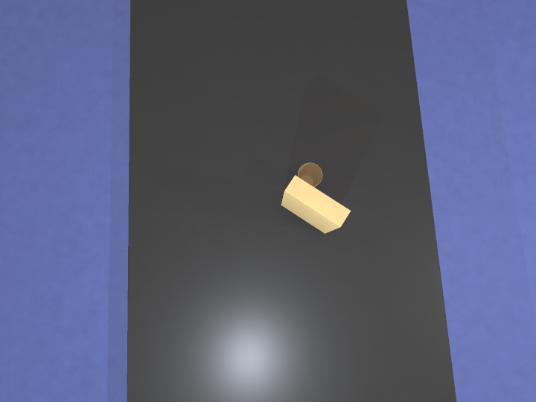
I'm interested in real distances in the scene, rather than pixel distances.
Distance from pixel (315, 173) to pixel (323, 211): 22.2 cm
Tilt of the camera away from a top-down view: 9°
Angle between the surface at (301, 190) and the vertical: 90°
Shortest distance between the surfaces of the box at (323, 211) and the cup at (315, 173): 2.0 cm
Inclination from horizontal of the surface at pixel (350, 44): 0°
